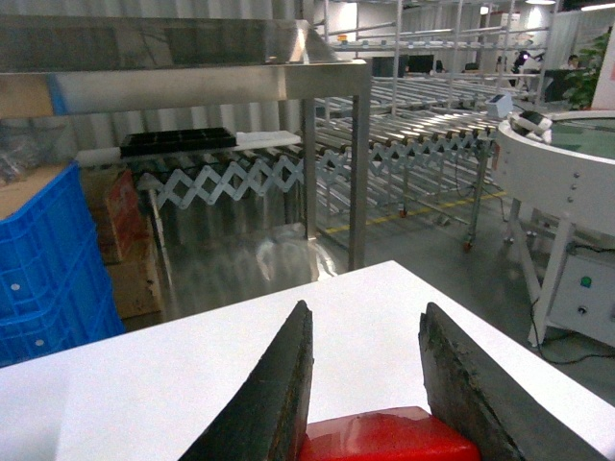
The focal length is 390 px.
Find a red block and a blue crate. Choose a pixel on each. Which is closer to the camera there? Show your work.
Red block: at (400, 434), depth ≈ 7.2 cm
Blue crate: at (43, 237), depth ≈ 64.5 cm
Depths: 7.2 < 64.5
Closer to the camera: red block
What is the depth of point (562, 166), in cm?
136.5
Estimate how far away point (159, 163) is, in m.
1.566
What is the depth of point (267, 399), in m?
0.067
